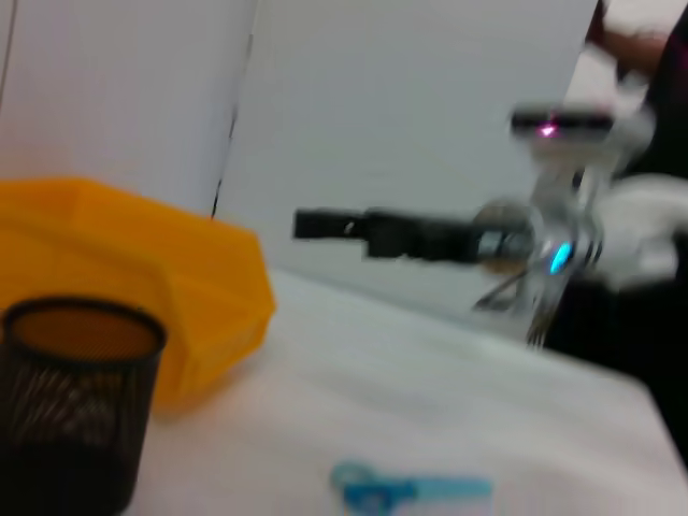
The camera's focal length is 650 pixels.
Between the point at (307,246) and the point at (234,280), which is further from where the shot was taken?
the point at (307,246)
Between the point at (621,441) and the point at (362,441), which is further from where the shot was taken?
the point at (621,441)
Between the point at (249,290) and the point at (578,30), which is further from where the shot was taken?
the point at (578,30)
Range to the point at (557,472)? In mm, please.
about 530 millimetres
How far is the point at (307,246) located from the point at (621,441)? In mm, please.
about 457 millimetres
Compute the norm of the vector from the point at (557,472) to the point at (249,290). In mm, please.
about 291 millimetres
